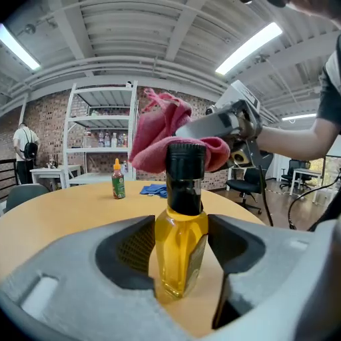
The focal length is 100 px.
Tell me the distance from the viewpoint to the bottle at (x=180, y=233). 80 mm.
Find which of the spot at (x=90, y=147) and the spot at (x=222, y=127) lies farther from the camera. The spot at (x=90, y=147).
How far apart are the bottle at (x=180, y=233) and the spot at (x=187, y=146) in real space, point to point? 73 mm.
Do you think the spot at (x=92, y=166) or the spot at (x=226, y=192) is closer to the camera? The spot at (x=92, y=166).
Find which of the spot at (x=180, y=106) and the spot at (x=187, y=146) lies farther from the camera. The spot at (x=180, y=106).
Please estimate how far the spot at (x=180, y=106) lies from the spot at (x=90, y=147). 1705 mm.
What's the 3D distance the spot at (x=157, y=208) to the spot at (x=92, y=166)? 2004 mm.
